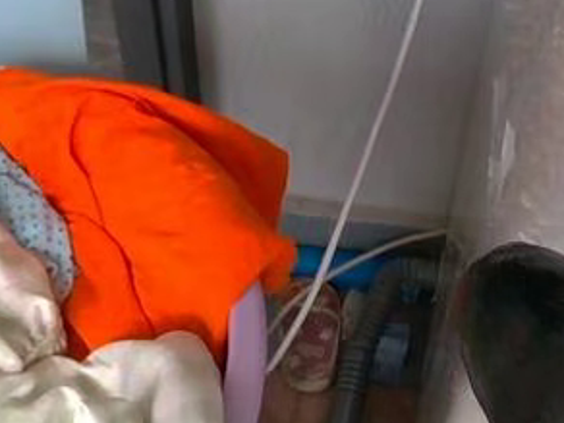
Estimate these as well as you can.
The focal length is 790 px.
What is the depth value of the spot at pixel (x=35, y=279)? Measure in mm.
353 mm.
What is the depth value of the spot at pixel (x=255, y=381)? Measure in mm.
282 mm.
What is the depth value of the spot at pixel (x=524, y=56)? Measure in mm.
297 mm.
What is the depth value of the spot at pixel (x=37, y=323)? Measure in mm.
339 mm.
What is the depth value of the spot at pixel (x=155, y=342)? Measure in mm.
299 mm.
